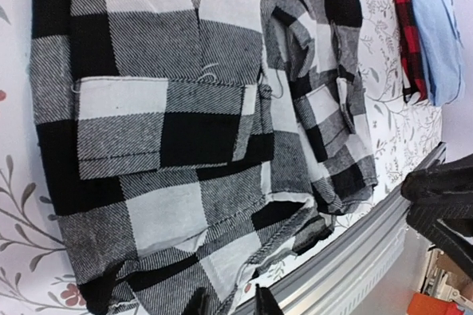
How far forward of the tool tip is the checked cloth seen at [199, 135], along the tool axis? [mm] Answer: approximately 60 mm
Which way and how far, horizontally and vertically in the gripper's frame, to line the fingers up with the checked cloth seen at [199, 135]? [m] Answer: 0.016 m left / 0.042 m up
